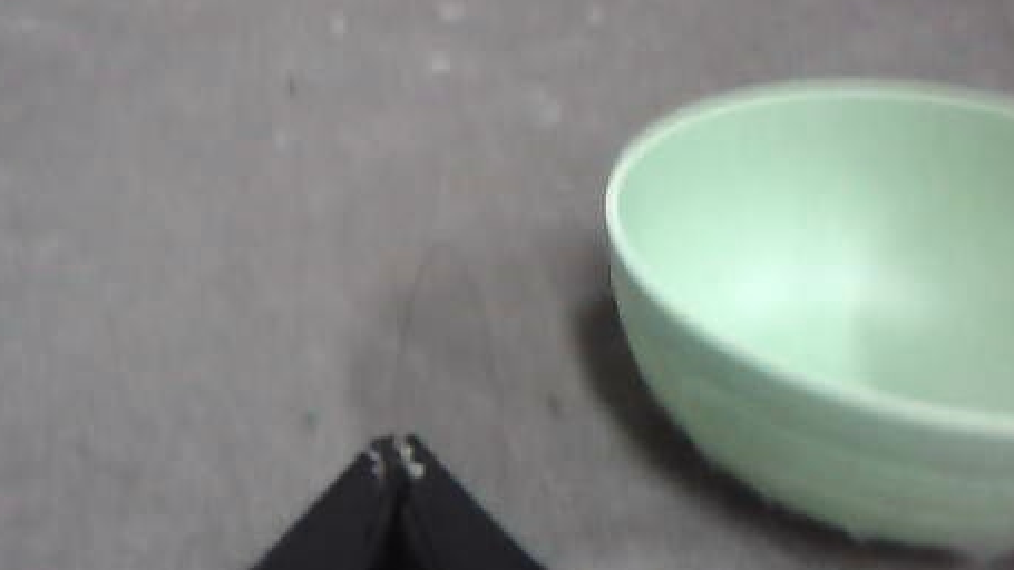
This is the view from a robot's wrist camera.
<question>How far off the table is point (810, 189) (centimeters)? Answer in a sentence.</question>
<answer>Its height is 4.6cm.</answer>
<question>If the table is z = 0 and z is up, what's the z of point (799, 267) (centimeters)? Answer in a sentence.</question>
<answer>It's 2.4cm up.</answer>
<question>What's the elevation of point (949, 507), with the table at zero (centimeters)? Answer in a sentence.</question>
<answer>Its height is 4.8cm.</answer>
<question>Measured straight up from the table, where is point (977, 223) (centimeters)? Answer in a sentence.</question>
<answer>It's 4.2cm up.</answer>
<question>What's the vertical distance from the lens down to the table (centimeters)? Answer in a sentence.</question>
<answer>The camera is at 21.1cm.</answer>
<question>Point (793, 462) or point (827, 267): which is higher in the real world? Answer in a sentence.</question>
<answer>Point (793, 462) is higher.</answer>
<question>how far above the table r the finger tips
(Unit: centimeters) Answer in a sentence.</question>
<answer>The tips are 11.4cm up.</answer>
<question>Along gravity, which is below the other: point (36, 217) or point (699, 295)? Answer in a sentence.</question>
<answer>Point (36, 217) is lower.</answer>
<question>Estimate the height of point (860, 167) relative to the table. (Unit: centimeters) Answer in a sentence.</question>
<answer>Its height is 5.2cm.</answer>
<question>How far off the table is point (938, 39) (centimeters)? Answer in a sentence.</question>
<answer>It's 0.0cm up.</answer>
